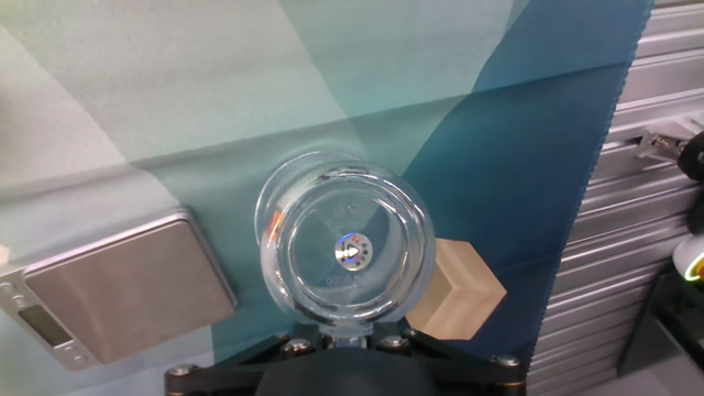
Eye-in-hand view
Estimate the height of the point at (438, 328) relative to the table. Measured up from the table, the point at (438, 328) is at 6.1 centimeters.
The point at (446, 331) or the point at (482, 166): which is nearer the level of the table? Of the point at (446, 331) and the point at (482, 166), the point at (482, 166) is lower.
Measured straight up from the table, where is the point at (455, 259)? Measured up from the table, the point at (455, 259) is at 2.7 centimeters.
